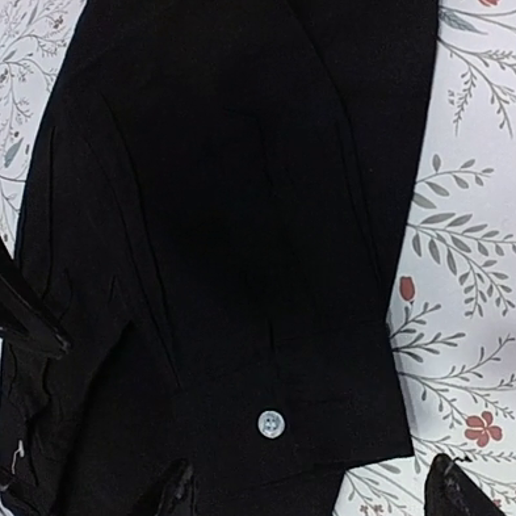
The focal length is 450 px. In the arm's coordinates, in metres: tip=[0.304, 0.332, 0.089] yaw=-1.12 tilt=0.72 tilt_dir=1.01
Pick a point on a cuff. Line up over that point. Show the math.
Cuff: pixel (315, 402)
Going straight down, the gripper lands at: (389, 415)
Offset right in the image ≈ -0.030 m
Offset up in the image ≈ 0.003 m
Image right, in the arm's axes = (cos(yaw), sin(yaw)) = (cos(-1.12), sin(-1.12)) = (0.436, -0.900)
Image up, in the arm's axes = (-sin(yaw), cos(yaw)) = (0.900, 0.436)
Move = offset right × image right + offset up × image up = -0.030 × (0.436, -0.900) + 0.003 × (0.900, 0.436) = (-0.010, 0.028) m
Goal = tip + move = (0.304, 0.332) + (-0.010, 0.028) = (0.294, 0.360) m
Distance to move = √((-0.010)² + 0.028²) = 0.030 m
Lined up to begin with (within 0.02 m)? 0.030 ≥ 0.02, so no
